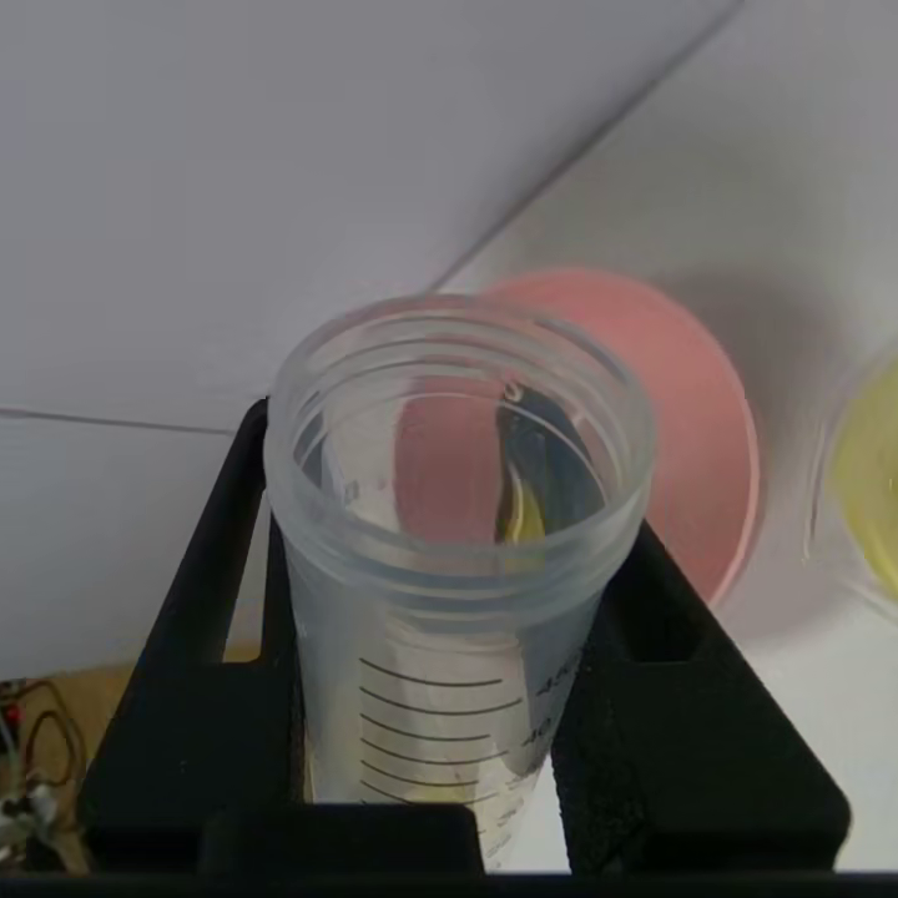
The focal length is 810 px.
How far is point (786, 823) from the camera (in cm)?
6.3
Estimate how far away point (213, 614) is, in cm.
8.4
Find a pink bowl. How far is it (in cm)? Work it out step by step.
Pixel: (641, 326)
Opposite edges: (572, 270), (753, 533)
Apparent span = √((753 − 572)² + (533 − 270)²) = 319 px
True span ≈ 10.9 cm
Distance = focal length × true span ÷ apparent span = 810 × 10.9 ÷ 319 = 27.7 cm
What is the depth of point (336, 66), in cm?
28.0
